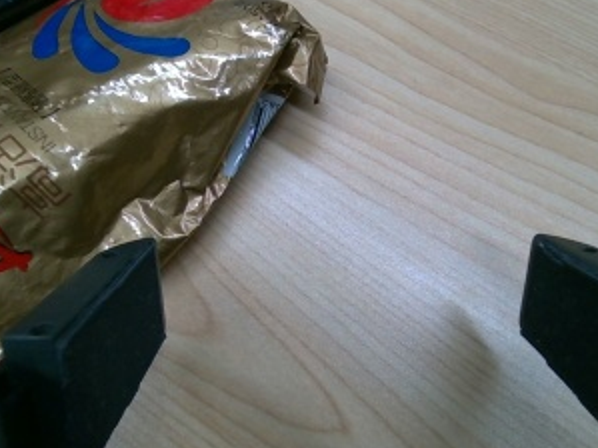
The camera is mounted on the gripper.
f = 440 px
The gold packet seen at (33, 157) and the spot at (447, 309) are 4 in apart.
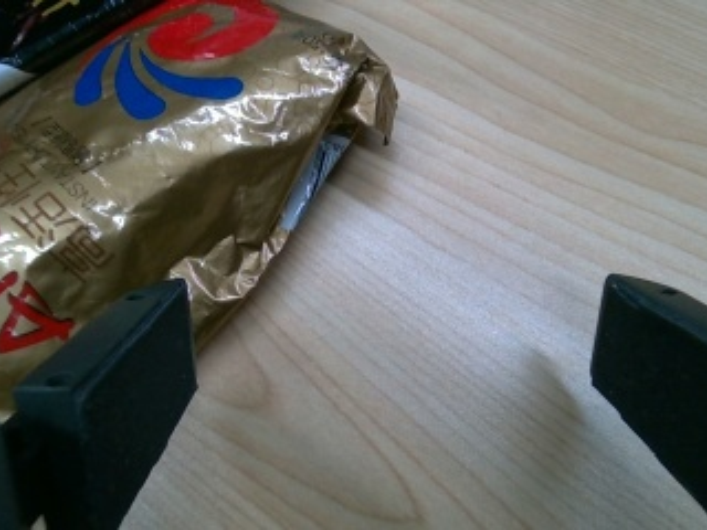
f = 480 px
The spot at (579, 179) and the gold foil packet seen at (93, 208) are 5 in apart.
